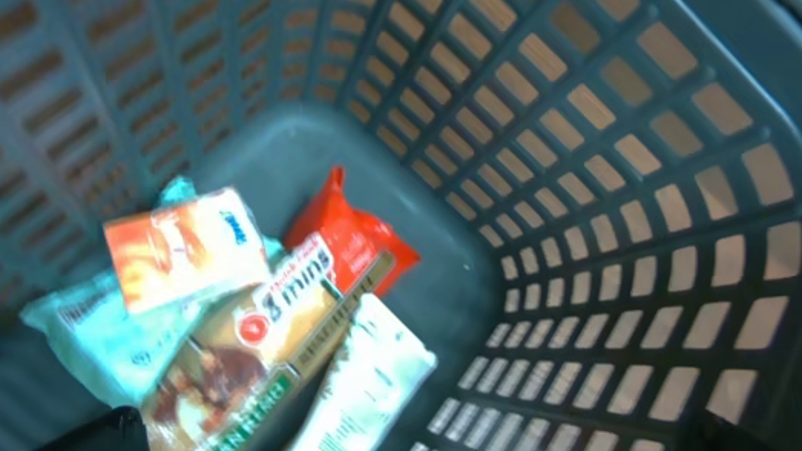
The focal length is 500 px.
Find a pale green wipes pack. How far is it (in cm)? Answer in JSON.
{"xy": [115, 347], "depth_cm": 27.3}
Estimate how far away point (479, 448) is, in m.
0.277
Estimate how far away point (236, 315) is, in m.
0.285
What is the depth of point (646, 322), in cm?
24.7
